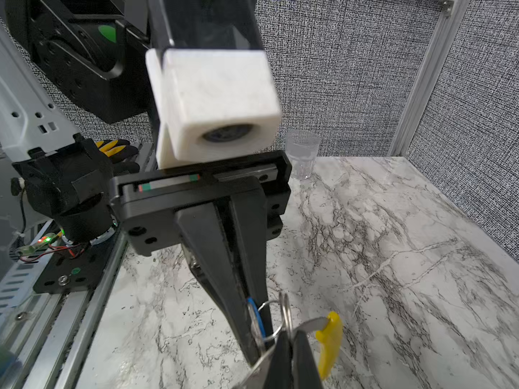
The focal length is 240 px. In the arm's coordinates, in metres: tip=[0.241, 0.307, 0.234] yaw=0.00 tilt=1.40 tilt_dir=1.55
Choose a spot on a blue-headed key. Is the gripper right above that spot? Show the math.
Blue-headed key: at (256, 317)
Spot straight below the gripper: below the picture
Gap right in the picture ~ -0.015 m
Gap up in the picture ~ 0.019 m
Picture right, in the arm's axes = (cos(yaw), sin(yaw)) = (cos(0.00), sin(0.00)) = (1.000, 0.000)
Picture up, in the arm's axes = (-sin(yaw), cos(yaw)) = (0.000, 1.000)
Move = gap right * picture right + gap up * picture up = -0.015 * (1.000, 0.000) + 0.019 * (0.000, 1.000) = (-0.015, 0.019) m
Goal = tip + move = (0.241, 0.307) + (-0.015, 0.019) = (0.226, 0.326) m
Length of the move = sqrt((-0.015)**2 + 0.019**2) = 0.024 m
Lined up (within 0.02 m)? 0.024 >= 0.02, so no
